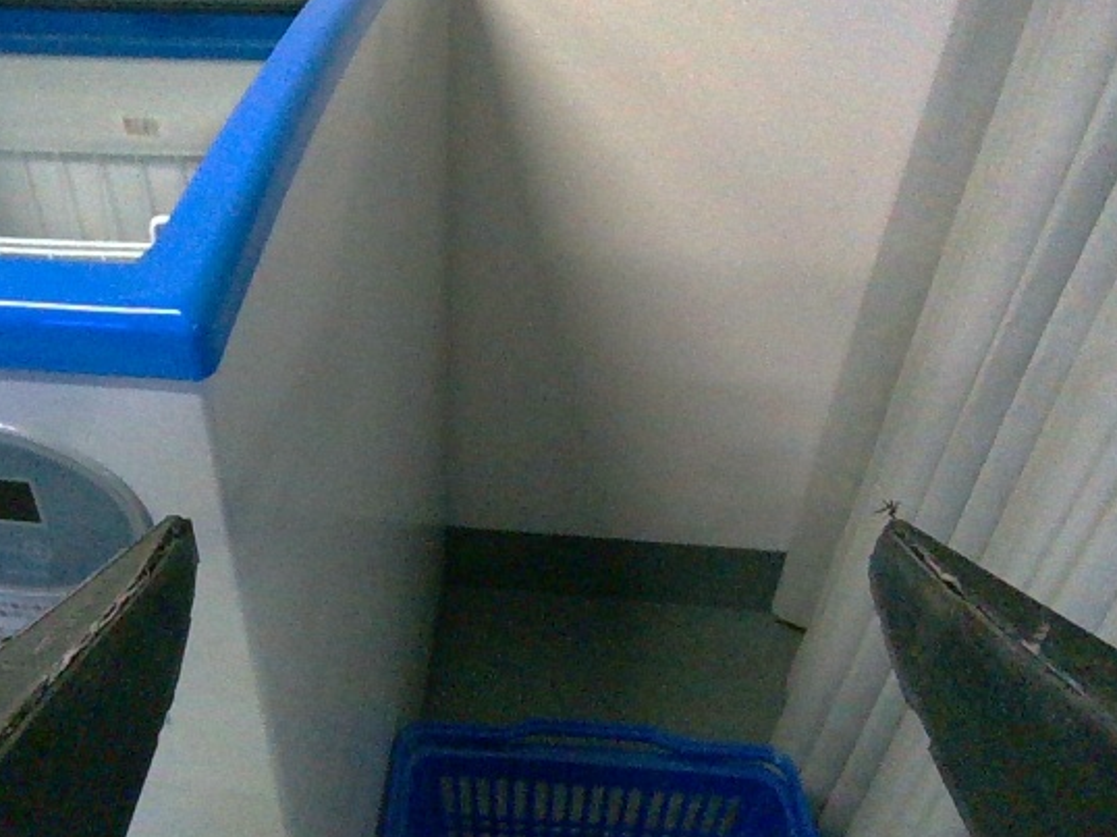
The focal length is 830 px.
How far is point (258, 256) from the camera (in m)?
0.277
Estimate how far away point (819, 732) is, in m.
0.781
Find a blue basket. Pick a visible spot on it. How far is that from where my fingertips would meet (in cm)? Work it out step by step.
Where the fingertips would meet: pixel (524, 550), depth ≈ 10.0 cm
Blue basket: pixel (534, 786), depth ≈ 69.8 cm
Forward = object depth - fingertip depth = 69.8 - 10.0 = 59.8 cm
Right of the fingertips ≈ 5.6 cm
Down from the fingertips ≈ 33.5 cm
Total distance = sqrt(forward^2 + right^2 + down^2) = sqrt(59.8^2 + 5.6^2 + 33.5^2) = 68.8 cm
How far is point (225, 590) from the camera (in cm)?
28.8
